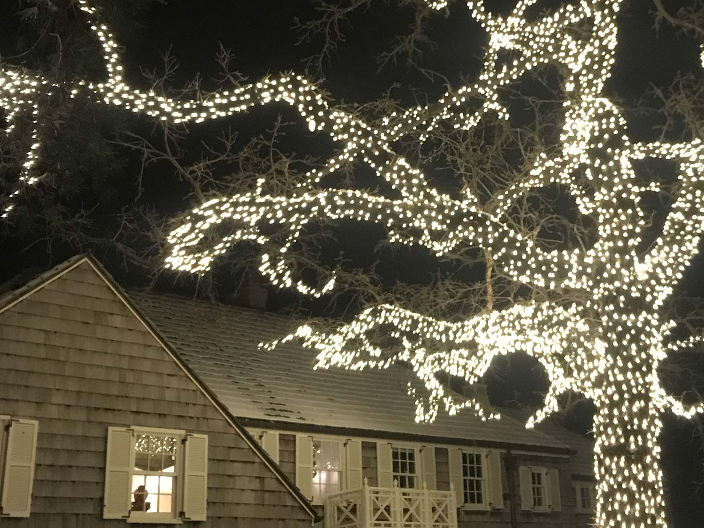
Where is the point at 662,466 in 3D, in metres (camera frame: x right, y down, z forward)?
(14.24, 9.27, 36.26)

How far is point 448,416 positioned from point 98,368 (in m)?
10.5

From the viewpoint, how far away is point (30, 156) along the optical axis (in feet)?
38.9

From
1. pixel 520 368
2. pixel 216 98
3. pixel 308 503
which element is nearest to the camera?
pixel 216 98

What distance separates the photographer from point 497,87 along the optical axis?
12087mm

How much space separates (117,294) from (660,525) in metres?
8.18

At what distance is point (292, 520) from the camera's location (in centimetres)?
1284

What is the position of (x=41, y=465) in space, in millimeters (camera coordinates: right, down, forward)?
(-4160, 2696, 10584)

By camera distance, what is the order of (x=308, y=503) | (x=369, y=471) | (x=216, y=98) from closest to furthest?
1. (x=216, y=98)
2. (x=308, y=503)
3. (x=369, y=471)

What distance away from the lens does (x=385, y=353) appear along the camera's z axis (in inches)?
602

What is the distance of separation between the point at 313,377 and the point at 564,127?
909cm

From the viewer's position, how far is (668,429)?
37445mm

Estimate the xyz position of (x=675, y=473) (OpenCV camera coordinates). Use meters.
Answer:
(15.46, 10.03, 37.85)

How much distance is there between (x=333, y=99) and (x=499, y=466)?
11.7 metres

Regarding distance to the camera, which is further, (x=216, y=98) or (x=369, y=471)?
(x=369, y=471)

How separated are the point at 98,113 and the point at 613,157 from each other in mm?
8706

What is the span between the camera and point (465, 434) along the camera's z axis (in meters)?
19.0

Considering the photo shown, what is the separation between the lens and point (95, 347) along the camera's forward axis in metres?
11.5

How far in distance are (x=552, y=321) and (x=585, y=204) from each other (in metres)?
1.76

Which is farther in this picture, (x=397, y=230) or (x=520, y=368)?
(x=520, y=368)

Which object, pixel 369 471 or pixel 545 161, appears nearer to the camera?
pixel 545 161

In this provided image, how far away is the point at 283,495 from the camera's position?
505 inches

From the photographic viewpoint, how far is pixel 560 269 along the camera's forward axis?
1120 centimetres
